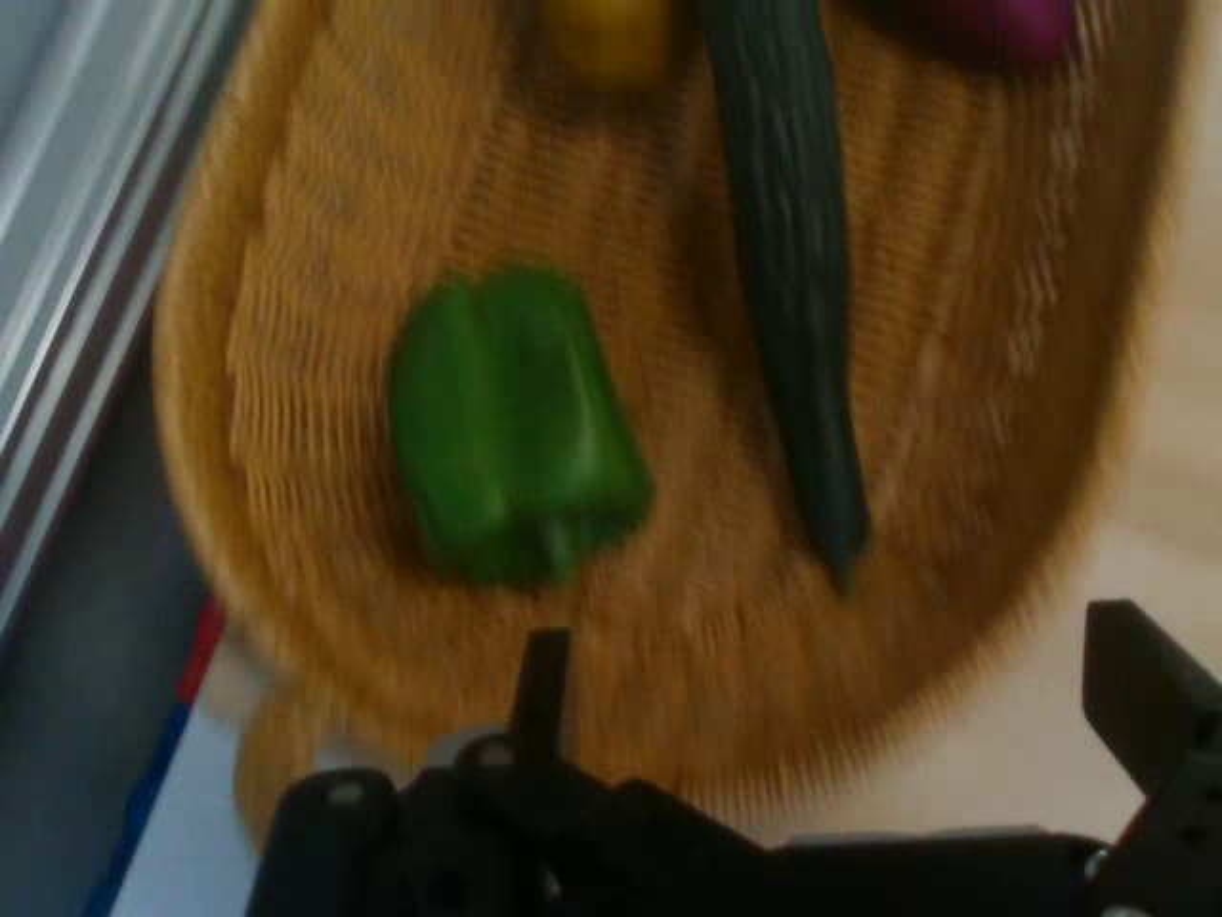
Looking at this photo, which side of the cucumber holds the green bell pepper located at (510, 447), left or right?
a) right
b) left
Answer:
b) left
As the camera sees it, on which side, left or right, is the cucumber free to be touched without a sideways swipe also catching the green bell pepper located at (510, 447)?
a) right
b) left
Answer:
a) right
